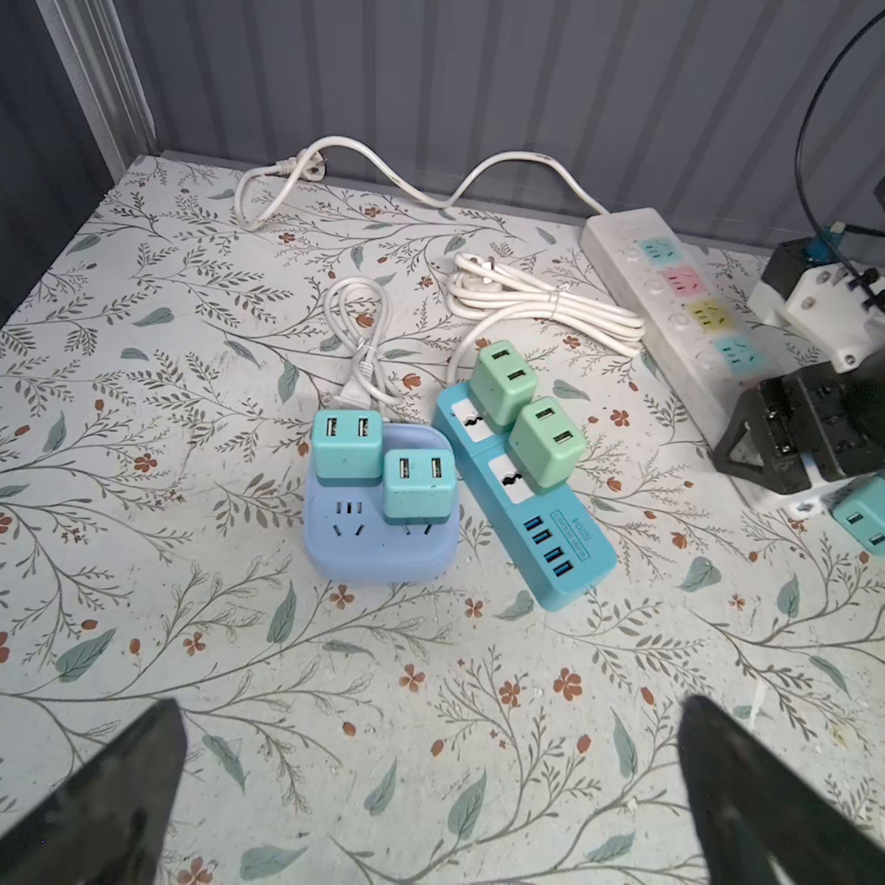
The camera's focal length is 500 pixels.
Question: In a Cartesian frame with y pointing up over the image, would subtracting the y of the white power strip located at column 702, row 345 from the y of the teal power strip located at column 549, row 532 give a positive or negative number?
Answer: Negative.

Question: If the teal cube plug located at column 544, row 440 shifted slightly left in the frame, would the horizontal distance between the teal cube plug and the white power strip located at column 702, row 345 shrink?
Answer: No.

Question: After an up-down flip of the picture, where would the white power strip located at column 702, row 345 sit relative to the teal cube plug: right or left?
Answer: Right.

